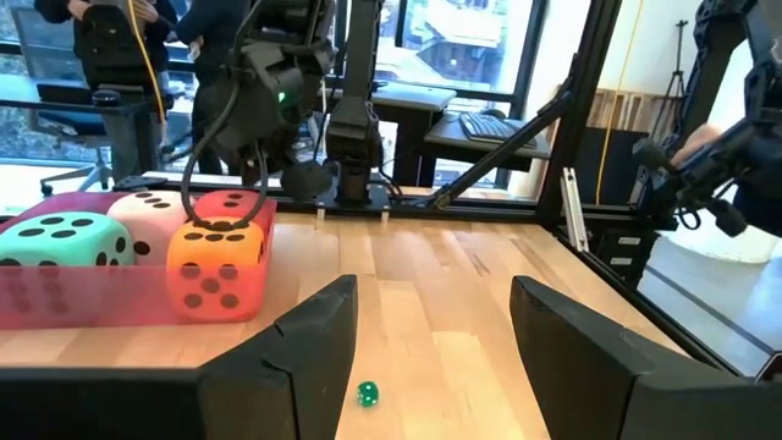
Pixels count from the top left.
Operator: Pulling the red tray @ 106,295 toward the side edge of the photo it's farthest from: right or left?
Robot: right
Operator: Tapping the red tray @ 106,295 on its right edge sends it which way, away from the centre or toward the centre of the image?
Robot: away from the centre
